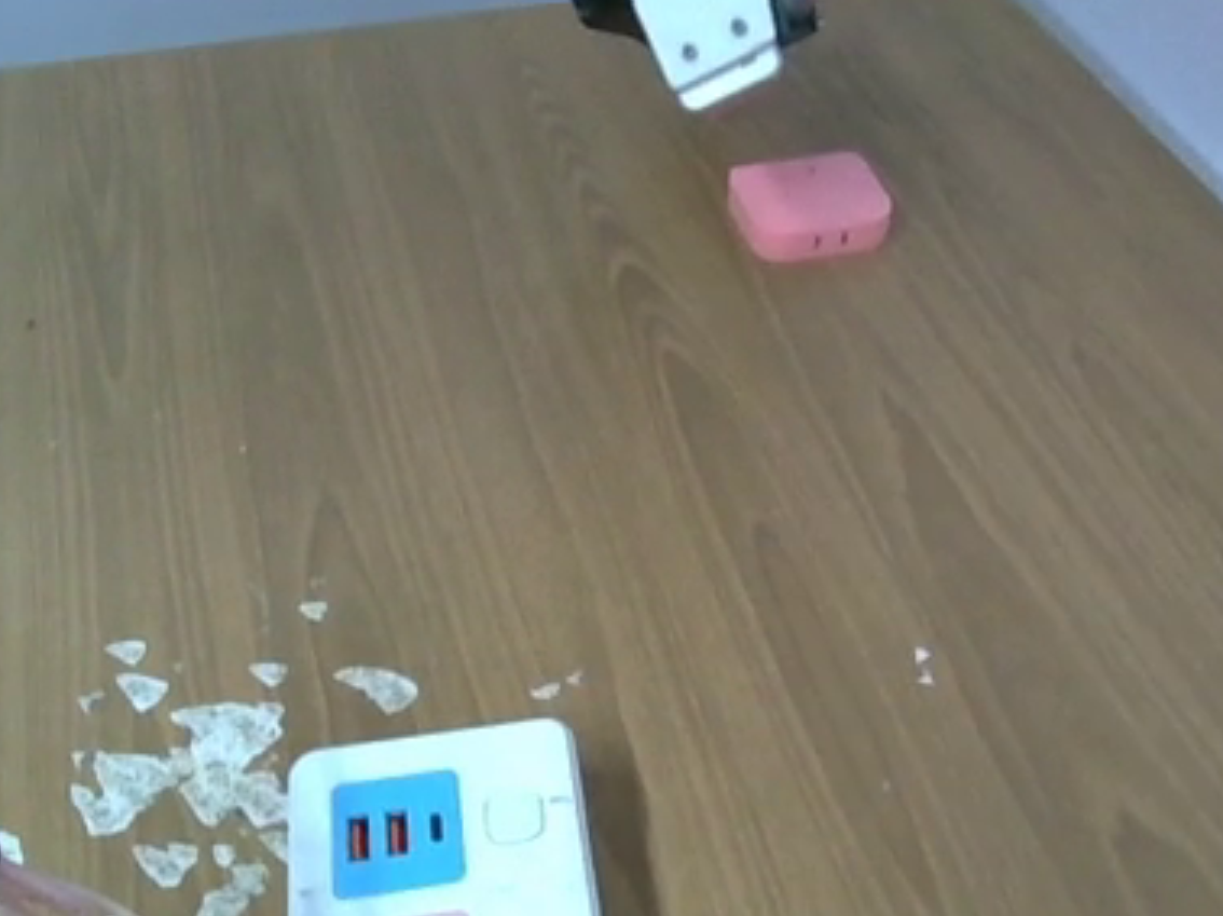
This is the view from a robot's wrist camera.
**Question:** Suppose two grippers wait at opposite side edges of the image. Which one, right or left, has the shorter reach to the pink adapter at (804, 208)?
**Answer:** right

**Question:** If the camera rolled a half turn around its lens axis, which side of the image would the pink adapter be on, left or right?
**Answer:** left

